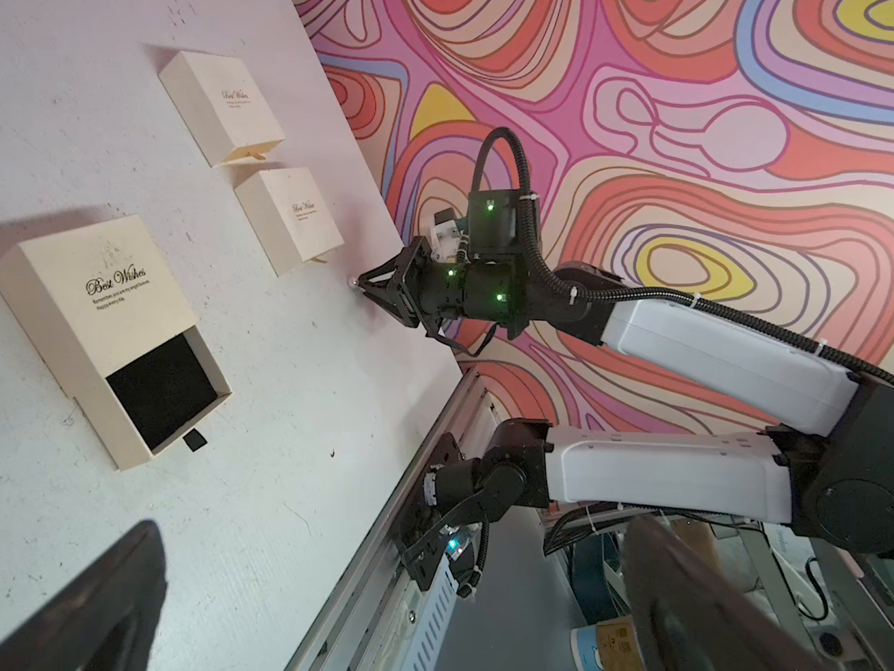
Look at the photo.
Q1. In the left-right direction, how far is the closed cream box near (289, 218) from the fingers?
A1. left 0.095 m

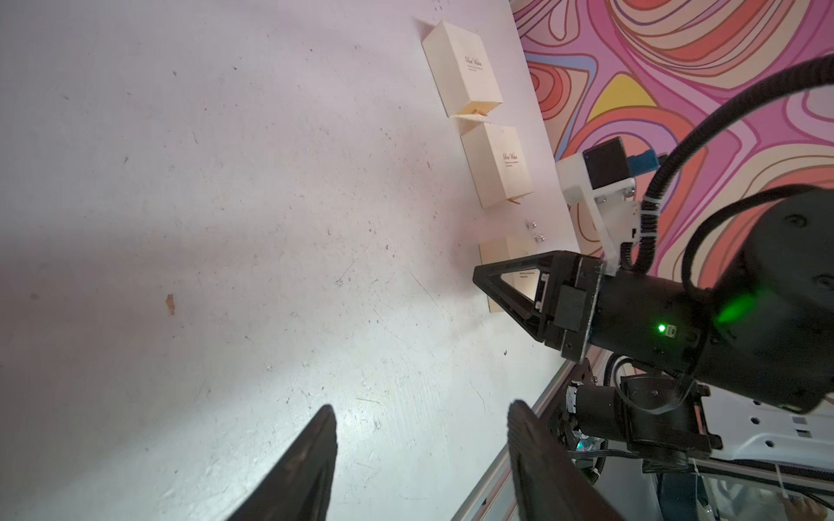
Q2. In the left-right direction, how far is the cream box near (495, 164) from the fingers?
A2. right 0.093 m

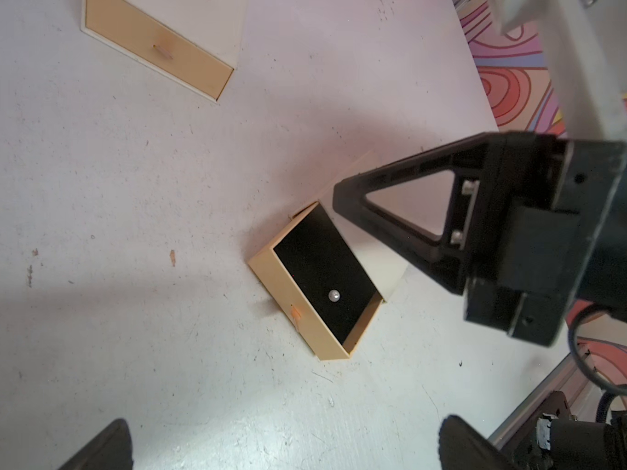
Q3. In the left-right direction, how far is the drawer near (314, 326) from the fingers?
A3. right 0.022 m

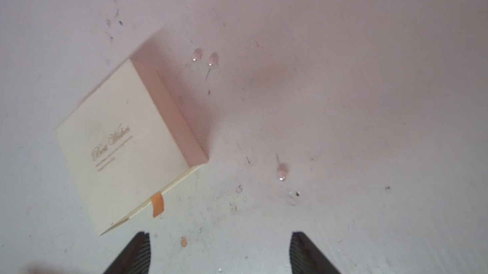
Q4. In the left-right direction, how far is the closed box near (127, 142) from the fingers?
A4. left 0.070 m

